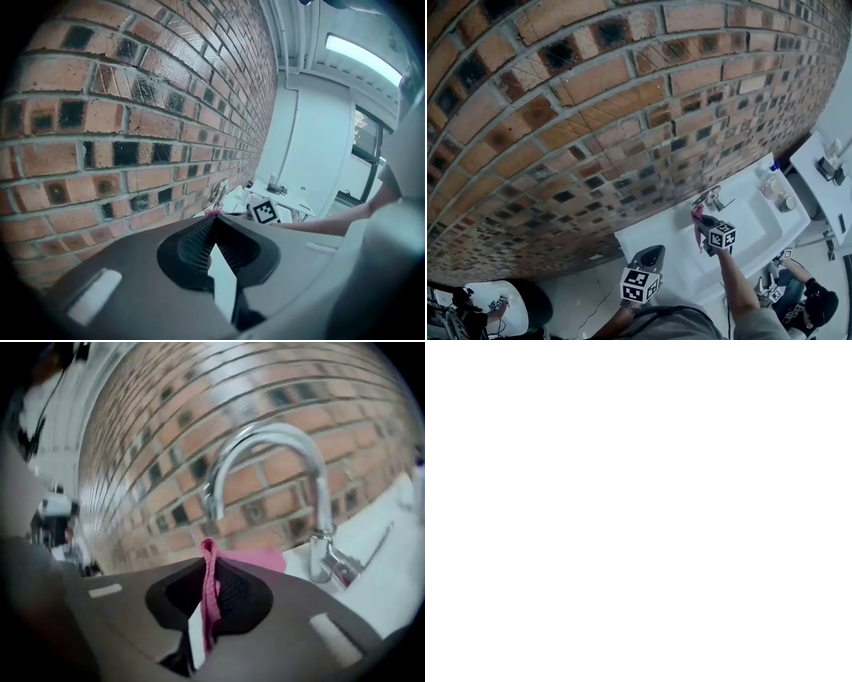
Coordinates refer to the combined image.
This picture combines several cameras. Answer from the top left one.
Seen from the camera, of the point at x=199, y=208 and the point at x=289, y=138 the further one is the point at x=289, y=138.
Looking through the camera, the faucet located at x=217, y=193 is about 32 cm away.
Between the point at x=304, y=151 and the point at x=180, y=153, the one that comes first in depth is the point at x=180, y=153.
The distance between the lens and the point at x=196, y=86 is 21 cm.
